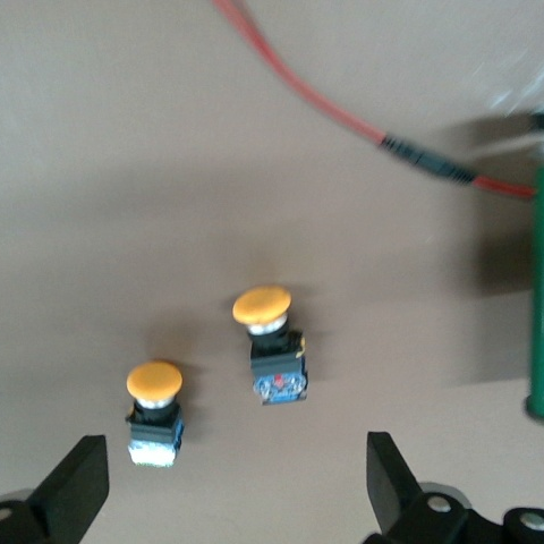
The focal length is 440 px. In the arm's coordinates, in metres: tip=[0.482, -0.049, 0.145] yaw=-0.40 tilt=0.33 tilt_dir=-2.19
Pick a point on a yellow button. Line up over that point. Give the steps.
Yellow button: pixel (262, 305)
Spot straight below the gripper: (267, 280)
Offset right in the image ≈ -0.002 m
Offset up in the image ≈ -0.007 m
Image right, in the arm's axes = (cos(yaw), sin(yaw)) = (cos(-0.40), sin(-0.40)) = (0.921, -0.389)
Image up, in the arm's axes = (-sin(yaw), cos(yaw)) = (0.389, 0.921)
Move = offset right × image right + offset up × image up = -0.002 × (0.921, -0.389) + (-0.007) × (0.389, 0.921) = (-0.005, -0.006) m
Target = tip + move = (0.482, -0.049) + (-0.005, -0.006) = (0.477, -0.055) m
Distance to move = √((-0.005)² + (-0.006)²) = 0.008 m
Lined up to begin with (within 0.02 m)? 0.008 < 0.02, so yes
